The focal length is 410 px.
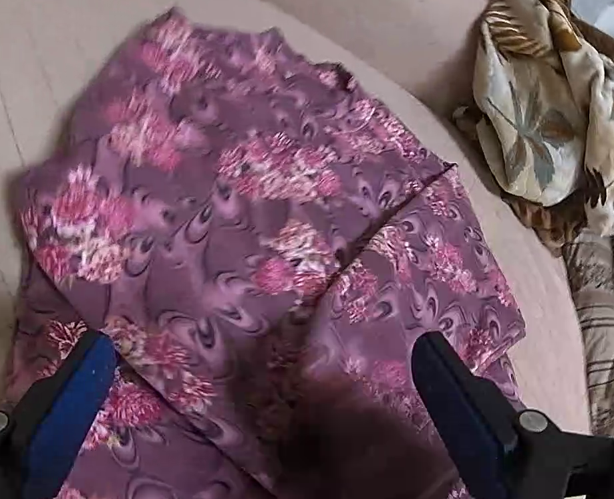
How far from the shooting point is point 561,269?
25.30 inches

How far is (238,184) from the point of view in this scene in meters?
0.259

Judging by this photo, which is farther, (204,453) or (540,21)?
(540,21)

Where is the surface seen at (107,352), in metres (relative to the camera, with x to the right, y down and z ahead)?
(-0.055, 0.030, 0.103)

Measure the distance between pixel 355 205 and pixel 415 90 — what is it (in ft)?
1.119

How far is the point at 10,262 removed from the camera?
153 millimetres

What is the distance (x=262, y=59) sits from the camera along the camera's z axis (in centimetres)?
32.6

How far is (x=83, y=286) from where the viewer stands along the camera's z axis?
0.161 metres

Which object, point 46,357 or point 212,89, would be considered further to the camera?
point 212,89

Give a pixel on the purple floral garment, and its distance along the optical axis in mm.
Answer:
[239,199], 254 mm

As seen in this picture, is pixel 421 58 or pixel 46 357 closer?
pixel 46 357

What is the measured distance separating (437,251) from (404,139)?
0.437 ft

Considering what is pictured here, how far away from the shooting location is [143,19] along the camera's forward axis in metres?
0.277

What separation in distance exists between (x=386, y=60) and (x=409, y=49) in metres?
0.038

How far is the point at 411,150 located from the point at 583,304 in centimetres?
48.4

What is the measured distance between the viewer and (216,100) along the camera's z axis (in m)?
0.274

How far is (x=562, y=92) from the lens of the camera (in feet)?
1.611

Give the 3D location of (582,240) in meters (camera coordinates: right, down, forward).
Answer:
(0.540, -0.007, 0.666)

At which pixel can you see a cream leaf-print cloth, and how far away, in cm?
[574,105], 48.6 cm
